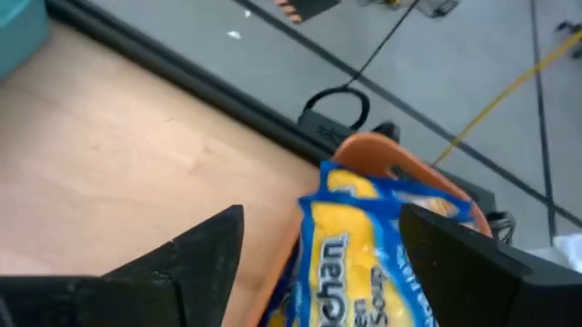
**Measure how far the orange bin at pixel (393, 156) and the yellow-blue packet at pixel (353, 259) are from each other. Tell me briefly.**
Approximately 0.093 m.

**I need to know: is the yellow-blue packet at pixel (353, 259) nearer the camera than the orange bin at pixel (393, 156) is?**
yes

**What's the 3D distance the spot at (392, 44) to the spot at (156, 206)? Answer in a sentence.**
I'd say 1.936 m.

